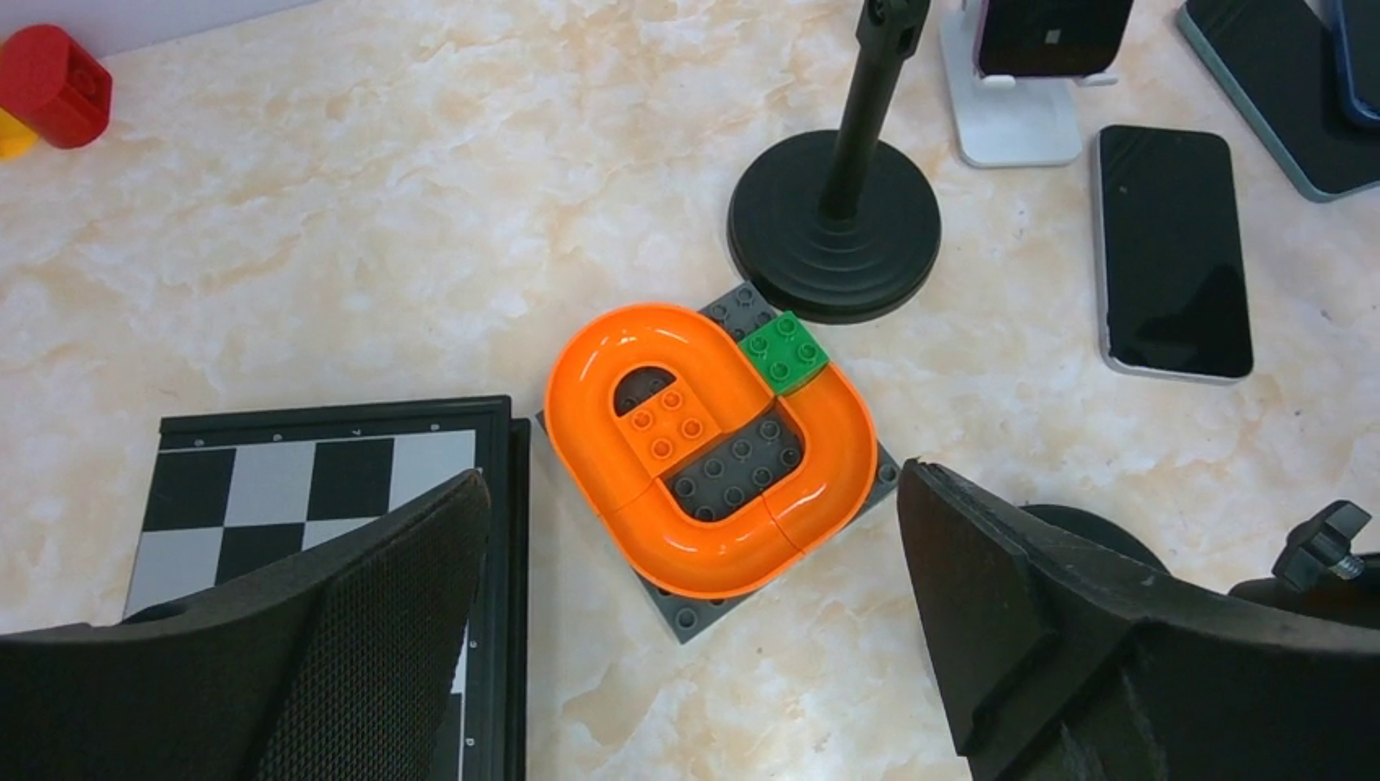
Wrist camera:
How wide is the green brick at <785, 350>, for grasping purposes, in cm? My estimate is 3.0 cm.
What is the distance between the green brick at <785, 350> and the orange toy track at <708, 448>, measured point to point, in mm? 57 mm or so.
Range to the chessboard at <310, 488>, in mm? 301 mm.
